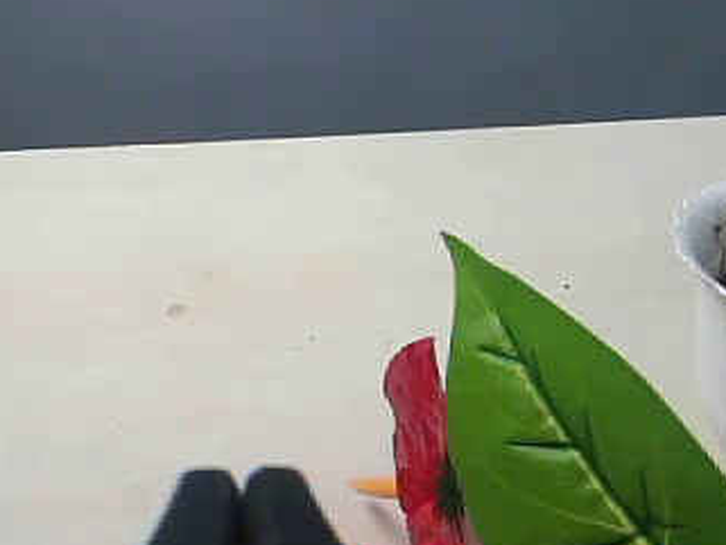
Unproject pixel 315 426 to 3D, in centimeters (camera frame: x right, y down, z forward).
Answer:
(-2.0, 6.4, 46.4)

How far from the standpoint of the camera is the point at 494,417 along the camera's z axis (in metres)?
0.253

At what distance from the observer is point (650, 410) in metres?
0.251

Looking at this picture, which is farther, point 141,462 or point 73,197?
point 73,197

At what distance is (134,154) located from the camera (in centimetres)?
70.4

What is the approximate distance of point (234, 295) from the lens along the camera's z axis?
55.6 centimetres

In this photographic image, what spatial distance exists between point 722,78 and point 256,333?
2.350 ft

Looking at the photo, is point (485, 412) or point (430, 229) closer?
point (485, 412)

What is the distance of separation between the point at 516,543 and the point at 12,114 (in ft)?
2.857

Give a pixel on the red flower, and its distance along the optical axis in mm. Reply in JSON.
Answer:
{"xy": [419, 482], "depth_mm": 362}

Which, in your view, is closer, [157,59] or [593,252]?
[593,252]

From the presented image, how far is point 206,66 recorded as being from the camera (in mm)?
1015

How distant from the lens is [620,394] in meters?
0.249

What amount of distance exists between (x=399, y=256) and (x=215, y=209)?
115mm

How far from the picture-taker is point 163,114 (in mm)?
1037

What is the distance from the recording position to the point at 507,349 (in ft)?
0.820

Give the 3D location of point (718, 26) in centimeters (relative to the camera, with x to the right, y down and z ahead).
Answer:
(32.0, -22.6, 106.9)

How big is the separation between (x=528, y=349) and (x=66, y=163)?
499 millimetres
